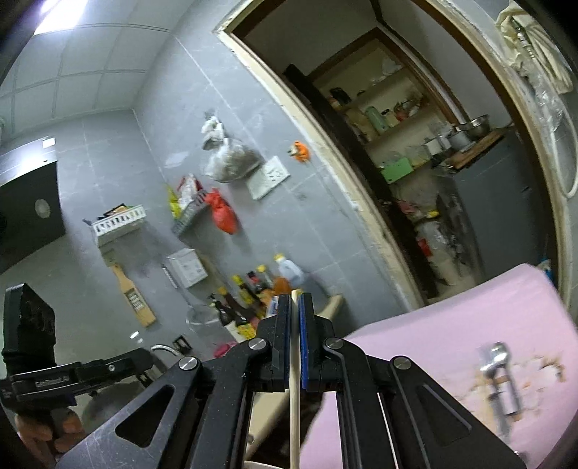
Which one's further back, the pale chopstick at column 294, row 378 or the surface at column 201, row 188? The surface at column 201, row 188
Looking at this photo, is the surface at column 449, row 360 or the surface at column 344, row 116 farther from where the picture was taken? The surface at column 344, row 116
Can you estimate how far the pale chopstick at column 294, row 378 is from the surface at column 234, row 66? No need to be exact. 97 cm
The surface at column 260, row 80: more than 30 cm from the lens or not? Yes
